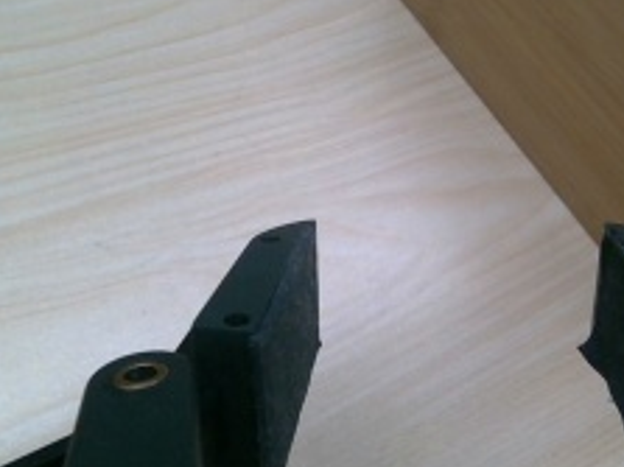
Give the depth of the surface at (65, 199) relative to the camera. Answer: around 8 inches
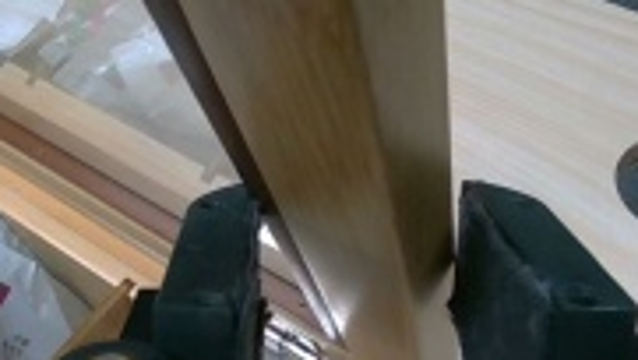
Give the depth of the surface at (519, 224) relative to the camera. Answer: around 4 inches
